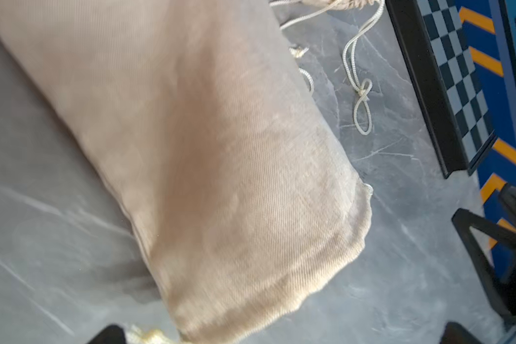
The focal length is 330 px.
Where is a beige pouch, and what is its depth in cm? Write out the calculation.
Pixel: (142, 35)
Edge pixels: (91, 161), (286, 43)
Size in pixels = √((286 - 91)² + (161 - 43)²) = 228 px
True size ≈ 14.3 cm
Depth = focal length · true size / size in pixels = 330 · 14.3 / 228 = 20.7 cm
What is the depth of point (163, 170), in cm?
20.2
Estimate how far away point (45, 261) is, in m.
0.189
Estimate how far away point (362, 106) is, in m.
0.413
